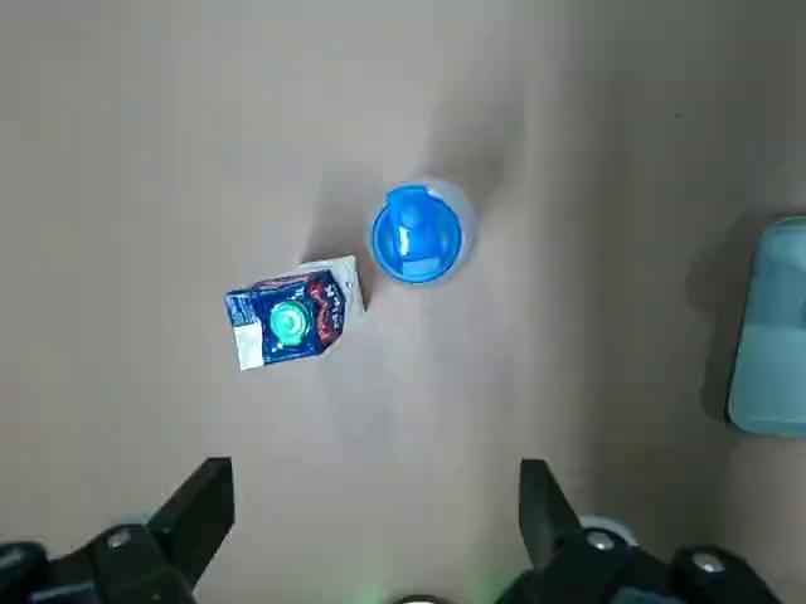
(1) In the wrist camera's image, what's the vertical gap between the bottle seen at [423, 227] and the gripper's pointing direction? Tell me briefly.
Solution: Just 3.3 inches up.
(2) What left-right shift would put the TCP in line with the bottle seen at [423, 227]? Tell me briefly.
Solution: Roughly 0.7 inches right.
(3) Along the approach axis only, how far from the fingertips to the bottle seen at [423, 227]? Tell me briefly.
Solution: Approx. 7.2 inches.
